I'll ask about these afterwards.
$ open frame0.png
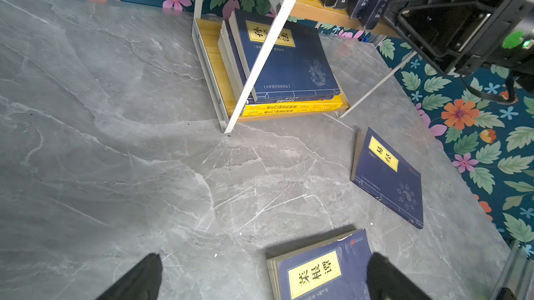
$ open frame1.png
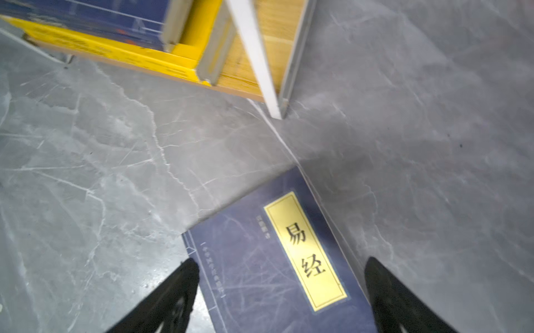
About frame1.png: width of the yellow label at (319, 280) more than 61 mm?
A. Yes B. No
B
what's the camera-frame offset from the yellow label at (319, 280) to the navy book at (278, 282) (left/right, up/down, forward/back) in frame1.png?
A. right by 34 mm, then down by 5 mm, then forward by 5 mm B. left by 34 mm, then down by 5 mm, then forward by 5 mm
B
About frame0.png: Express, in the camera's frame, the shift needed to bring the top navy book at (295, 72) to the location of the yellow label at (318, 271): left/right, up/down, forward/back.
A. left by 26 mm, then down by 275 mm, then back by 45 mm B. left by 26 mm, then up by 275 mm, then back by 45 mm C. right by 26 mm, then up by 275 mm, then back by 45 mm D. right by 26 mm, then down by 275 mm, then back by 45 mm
D
